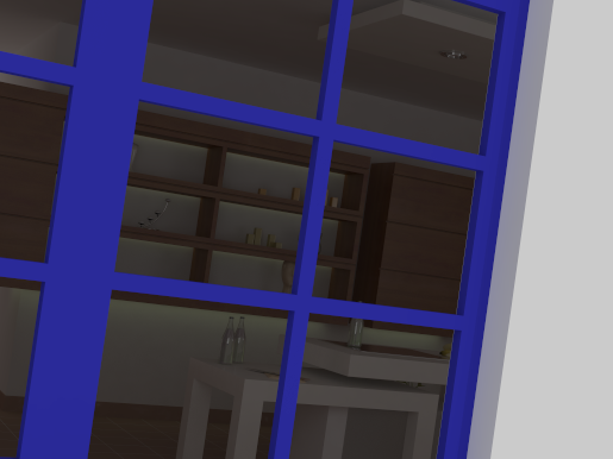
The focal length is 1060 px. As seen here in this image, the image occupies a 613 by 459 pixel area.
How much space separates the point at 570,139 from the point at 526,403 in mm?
558

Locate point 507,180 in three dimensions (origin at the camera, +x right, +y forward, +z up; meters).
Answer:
(0.42, 2.20, 0.10)

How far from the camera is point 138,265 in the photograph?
707 cm

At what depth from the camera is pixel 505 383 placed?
2.12 metres

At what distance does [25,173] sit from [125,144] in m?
4.80

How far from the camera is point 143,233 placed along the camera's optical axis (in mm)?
6794

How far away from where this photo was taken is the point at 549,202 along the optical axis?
2.16m

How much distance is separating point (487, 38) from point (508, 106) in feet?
9.48

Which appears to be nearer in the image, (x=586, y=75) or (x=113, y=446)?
(x=586, y=75)

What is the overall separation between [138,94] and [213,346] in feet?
18.4

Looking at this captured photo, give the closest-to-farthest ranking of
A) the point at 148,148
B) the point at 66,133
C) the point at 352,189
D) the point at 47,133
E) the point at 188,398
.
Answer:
the point at 66,133 < the point at 188,398 < the point at 47,133 < the point at 148,148 < the point at 352,189

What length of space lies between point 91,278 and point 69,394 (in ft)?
0.66

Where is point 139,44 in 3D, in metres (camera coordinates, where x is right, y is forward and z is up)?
(-0.29, 1.88, 0.32)

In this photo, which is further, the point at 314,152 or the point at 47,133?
the point at 47,133

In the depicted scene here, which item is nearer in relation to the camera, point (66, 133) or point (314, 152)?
point (66, 133)

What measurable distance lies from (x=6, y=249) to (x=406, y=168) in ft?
9.17

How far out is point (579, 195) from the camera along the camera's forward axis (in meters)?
2.19

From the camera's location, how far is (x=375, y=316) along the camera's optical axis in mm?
2090

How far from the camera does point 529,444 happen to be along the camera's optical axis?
2154 millimetres

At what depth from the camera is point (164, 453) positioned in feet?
19.9

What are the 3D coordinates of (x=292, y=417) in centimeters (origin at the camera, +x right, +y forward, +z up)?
(-3, 202, -36)

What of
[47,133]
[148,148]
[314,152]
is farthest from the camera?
[148,148]

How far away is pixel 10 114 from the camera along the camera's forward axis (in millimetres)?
6424
